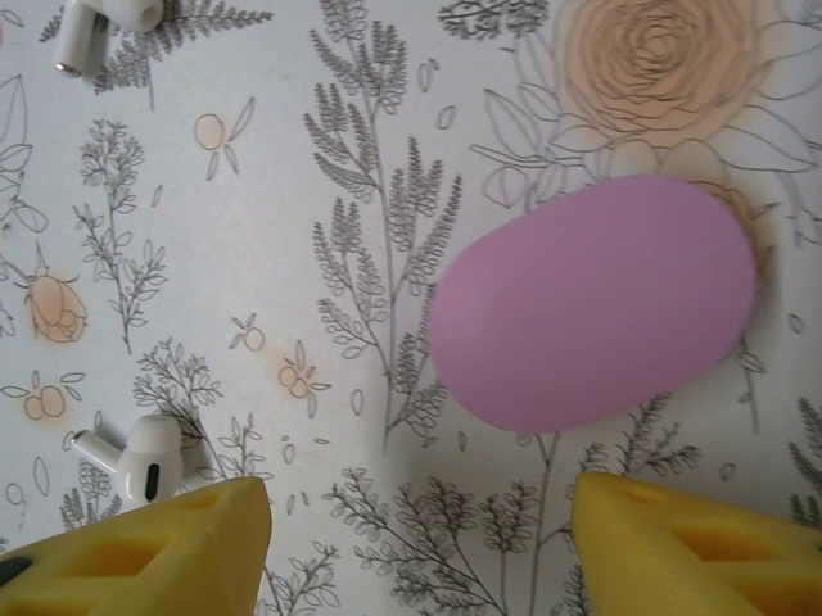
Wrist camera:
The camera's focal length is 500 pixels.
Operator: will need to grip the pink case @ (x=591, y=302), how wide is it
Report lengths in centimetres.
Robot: Around 4.4 centimetres, I'd say.
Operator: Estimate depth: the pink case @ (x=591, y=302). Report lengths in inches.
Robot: I'd estimate 3.9 inches.
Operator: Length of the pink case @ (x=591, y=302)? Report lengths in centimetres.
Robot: Looks like 6.7 centimetres.
